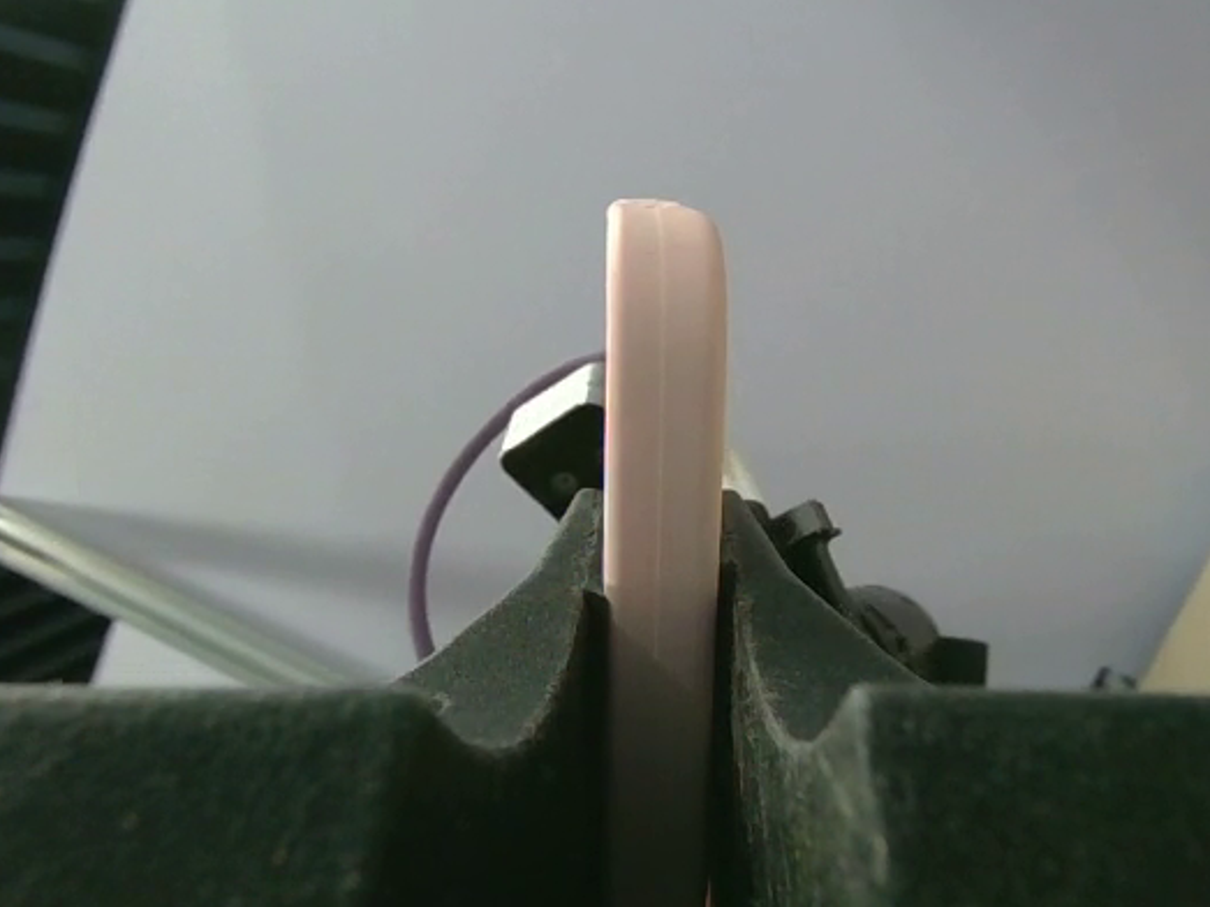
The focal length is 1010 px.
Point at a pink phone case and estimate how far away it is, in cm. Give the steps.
Pixel: (665, 244)
Opposite edges: (605, 574), (716, 574)
Span in the image = 716 - 605 = 111 px
Physical span: about 1.1 cm
Distance = focal length * physical span / span in the image = 1010 * 1.1 / 111 = 10.0 cm
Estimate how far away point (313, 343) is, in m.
0.811
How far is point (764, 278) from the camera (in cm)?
72.5
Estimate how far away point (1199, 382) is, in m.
0.677
